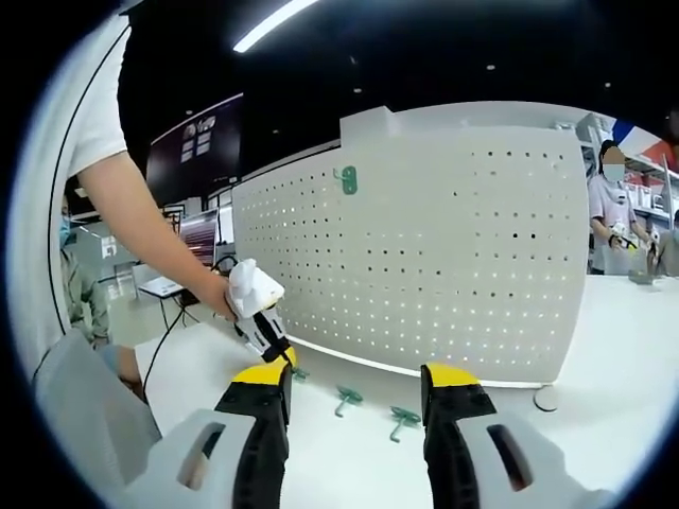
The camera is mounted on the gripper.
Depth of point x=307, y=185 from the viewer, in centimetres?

37.4cm, roughly.

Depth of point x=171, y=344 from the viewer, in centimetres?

40.8cm, roughly.

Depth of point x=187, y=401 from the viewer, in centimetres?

23.6cm, roughly.

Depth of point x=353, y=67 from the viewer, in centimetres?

175.8cm, roughly.

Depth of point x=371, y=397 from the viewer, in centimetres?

28.8cm, roughly.

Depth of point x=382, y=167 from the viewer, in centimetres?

29.9cm, roughly.

